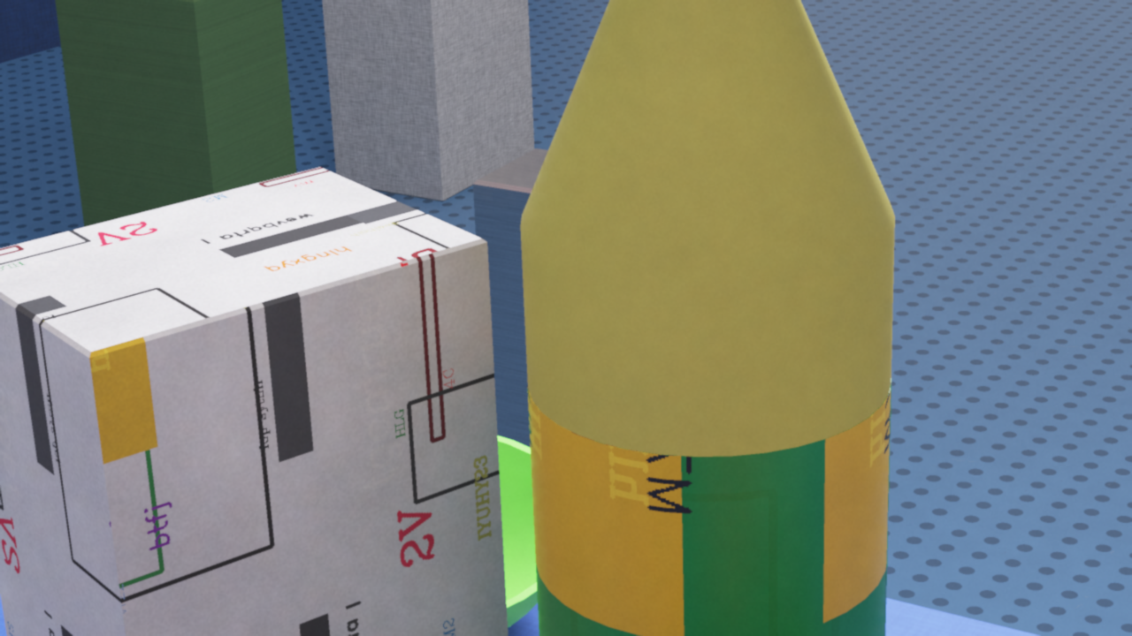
<question>Let me know the depth of point 1097,228. Tell me briefly.</question>
<answer>The camera is 3.19 metres from point 1097,228.</answer>
<question>Let me know the depth of point 940,162. Tell me briefly.</question>
<answer>The camera is 3.50 metres from point 940,162.</answer>
<question>Let me know the depth of point 1073,247. Tell me briefly.</question>
<answer>The camera is 3.12 metres from point 1073,247.</answer>
<question>Let me know the depth of point 622,418. Tell me briefly.</question>
<answer>The camera is 0.42 metres from point 622,418.</answer>
<question>Let me know the depth of point 898,280. Tell me briefly.</question>
<answer>The camera is 3.02 metres from point 898,280.</answer>
<question>Let me know the depth of point 633,182. Tell me briefly.</question>
<answer>The camera is 0.41 metres from point 633,182.</answer>
